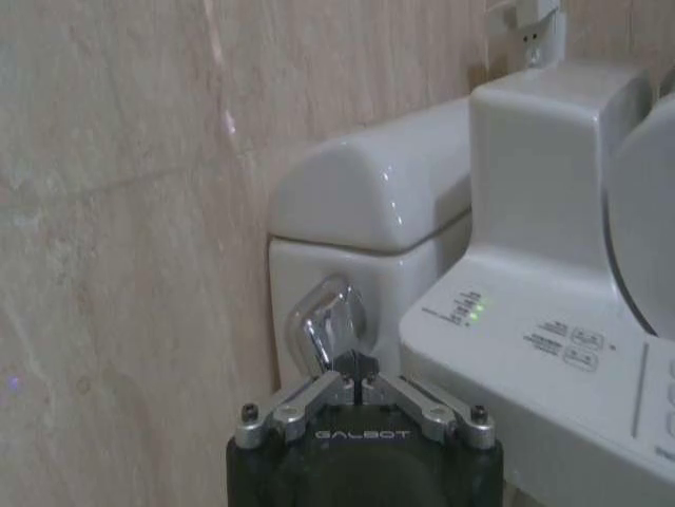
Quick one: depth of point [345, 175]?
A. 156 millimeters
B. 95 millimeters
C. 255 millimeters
C
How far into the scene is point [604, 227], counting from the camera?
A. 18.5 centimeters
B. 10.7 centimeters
A
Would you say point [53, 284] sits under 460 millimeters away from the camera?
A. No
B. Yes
B
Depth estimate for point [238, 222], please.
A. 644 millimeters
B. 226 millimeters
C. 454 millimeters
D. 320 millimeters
D
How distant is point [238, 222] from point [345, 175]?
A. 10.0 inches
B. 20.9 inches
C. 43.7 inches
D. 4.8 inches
D
